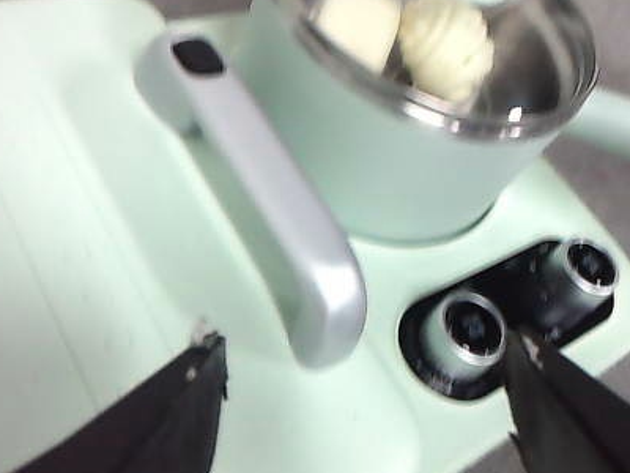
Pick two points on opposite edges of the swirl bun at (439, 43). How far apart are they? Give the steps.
Real size: about 4.9 cm
Edges: (398, 23), (490, 68)
Size in the image = sqrt((490 - 398)^2 + (68 - 23)^2) = 102 px
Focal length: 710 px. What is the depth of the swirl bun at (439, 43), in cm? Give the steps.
Depth = focal length * real size / size in the image = 710 * 4.9 / 102 = 34.1 cm
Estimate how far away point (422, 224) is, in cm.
32.3
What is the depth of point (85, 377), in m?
0.224
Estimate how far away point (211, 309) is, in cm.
25.1
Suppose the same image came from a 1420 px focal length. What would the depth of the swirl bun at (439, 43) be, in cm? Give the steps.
Depth = focal length * real size / size in the image = 1420 * 4.9 / 102 = 68.2 cm
